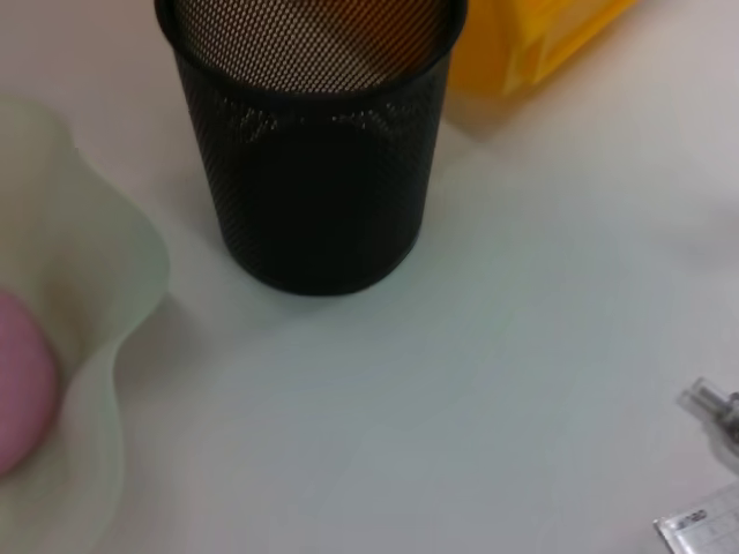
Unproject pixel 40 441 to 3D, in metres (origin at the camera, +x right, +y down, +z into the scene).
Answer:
(-0.105, 0.053, 0.232)

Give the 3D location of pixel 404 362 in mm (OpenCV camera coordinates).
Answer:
(15, 30, 249)

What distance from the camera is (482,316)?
0.850 ft

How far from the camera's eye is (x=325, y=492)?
227mm

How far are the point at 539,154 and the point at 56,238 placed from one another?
0.191 m

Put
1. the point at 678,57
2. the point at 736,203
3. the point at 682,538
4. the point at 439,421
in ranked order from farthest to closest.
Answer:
the point at 678,57, the point at 736,203, the point at 439,421, the point at 682,538

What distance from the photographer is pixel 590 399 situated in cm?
24.4

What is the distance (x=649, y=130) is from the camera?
305mm

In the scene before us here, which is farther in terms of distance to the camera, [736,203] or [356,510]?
[736,203]

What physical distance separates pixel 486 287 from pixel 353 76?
91 mm

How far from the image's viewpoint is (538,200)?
0.937 feet

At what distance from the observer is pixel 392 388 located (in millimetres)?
245

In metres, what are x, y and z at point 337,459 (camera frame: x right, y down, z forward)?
(-0.008, 0.059, 0.232)

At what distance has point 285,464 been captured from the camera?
0.759 feet

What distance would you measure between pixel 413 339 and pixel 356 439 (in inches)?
1.65

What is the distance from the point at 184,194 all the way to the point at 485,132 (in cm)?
12.9

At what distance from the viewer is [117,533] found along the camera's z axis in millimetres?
220

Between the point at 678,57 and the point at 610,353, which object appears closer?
the point at 610,353

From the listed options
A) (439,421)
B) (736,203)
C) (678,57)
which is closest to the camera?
(439,421)

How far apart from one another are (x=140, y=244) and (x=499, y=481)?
13.6 cm

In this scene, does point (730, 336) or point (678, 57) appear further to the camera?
point (678, 57)

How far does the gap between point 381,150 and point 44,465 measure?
0.146m

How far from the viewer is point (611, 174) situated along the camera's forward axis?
29.2 cm
